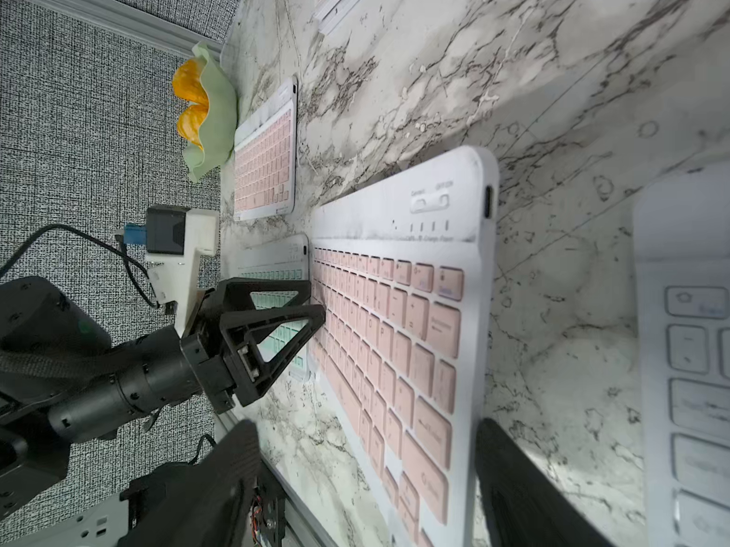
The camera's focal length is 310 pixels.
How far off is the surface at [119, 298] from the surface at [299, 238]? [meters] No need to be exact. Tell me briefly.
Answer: Measured in 3D, the distance from the surface at [299, 238] to the surface at [119, 298] is 0.53 meters.
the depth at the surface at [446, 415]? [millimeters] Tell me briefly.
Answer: The camera sees the surface at [446, 415] at a depth of 101 millimeters.
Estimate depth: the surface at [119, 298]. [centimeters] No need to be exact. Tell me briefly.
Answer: In camera coordinates, the surface at [119, 298] has a depth of 65 centimeters.
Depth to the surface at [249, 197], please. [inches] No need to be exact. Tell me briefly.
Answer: The estimated depth of the surface at [249, 197] from the camera is 19 inches.
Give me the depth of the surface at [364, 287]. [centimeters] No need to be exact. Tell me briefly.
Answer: The depth of the surface at [364, 287] is 18 centimeters.
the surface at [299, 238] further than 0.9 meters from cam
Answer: no
